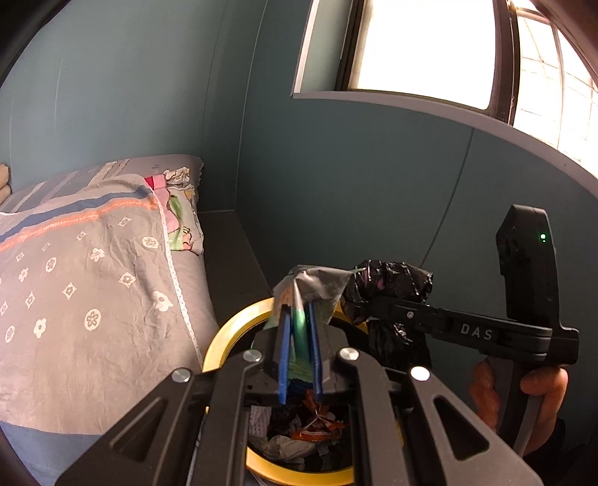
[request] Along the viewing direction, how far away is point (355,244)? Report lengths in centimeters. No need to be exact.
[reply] Point (355,244) sits about 52 centimeters away.
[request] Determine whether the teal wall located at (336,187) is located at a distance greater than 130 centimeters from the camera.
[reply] No
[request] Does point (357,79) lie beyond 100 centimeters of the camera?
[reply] No
